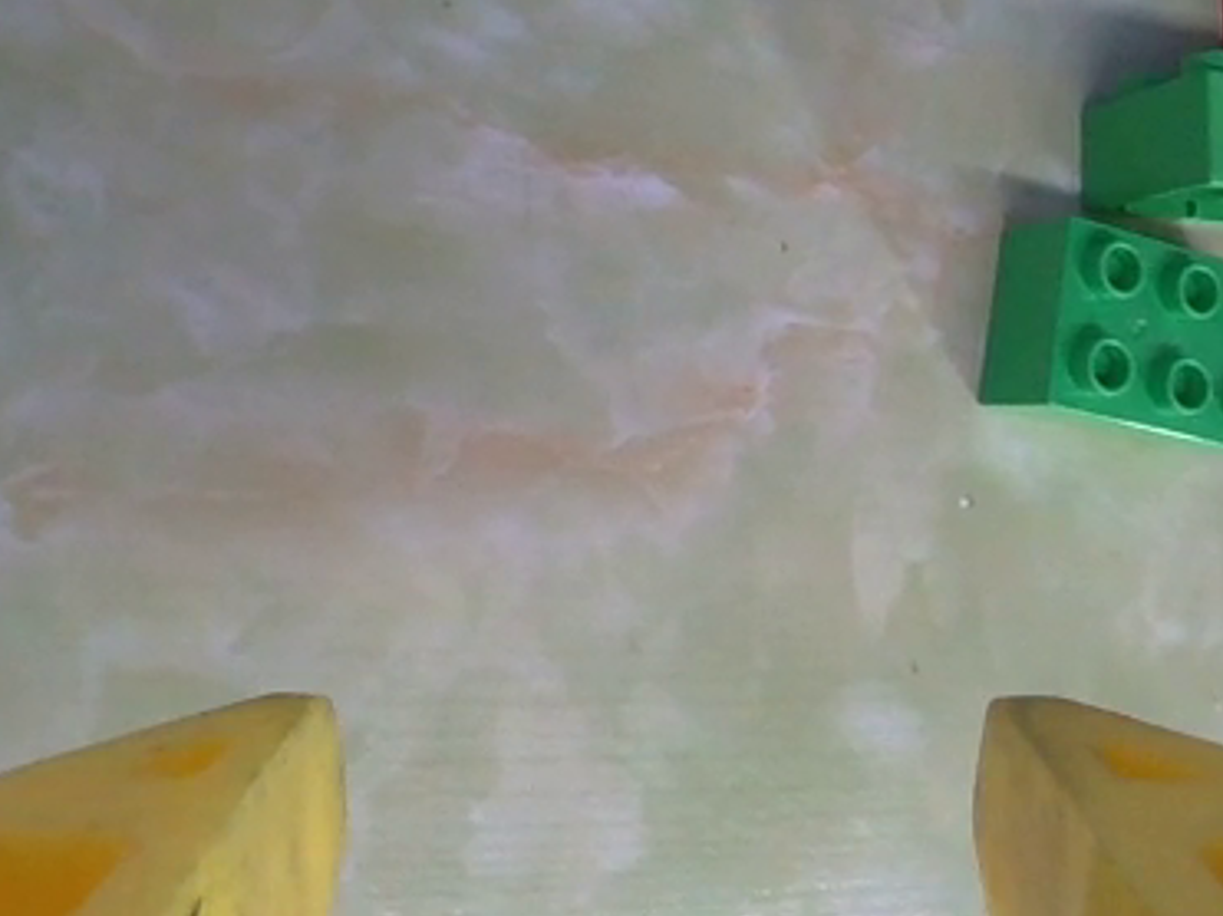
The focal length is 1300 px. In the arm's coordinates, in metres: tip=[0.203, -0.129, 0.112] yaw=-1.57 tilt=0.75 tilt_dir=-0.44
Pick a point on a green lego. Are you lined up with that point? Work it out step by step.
Green lego: pixel (1129, 327)
Going straight down, the gripper lands at: (405, 574)
Error right in the picture ≈ 0.113 m
Error up in the picture ≈ 0.040 m
Picture right, in the arm's axes = (cos(yaw), sin(yaw)) = (cos(-1.57), sin(-1.57)) = (0.001, -1.000)
Picture up, in the arm's axes = (-sin(yaw), cos(yaw)) = (1.000, 0.001)
Move = error right × picture right + error up × picture up = 0.113 × (0.001, -1.000) + 0.040 × (1.000, 0.001) = (0.040, -0.113) m
Target = tip + move = (0.203, -0.129) + (0.040, -0.113) = (0.243, -0.242) m
Length of the move = √(0.040² + (-0.113)²) = 0.120 m
Lined up (within 0.02 m)? 0.120 ≥ 0.02, so no
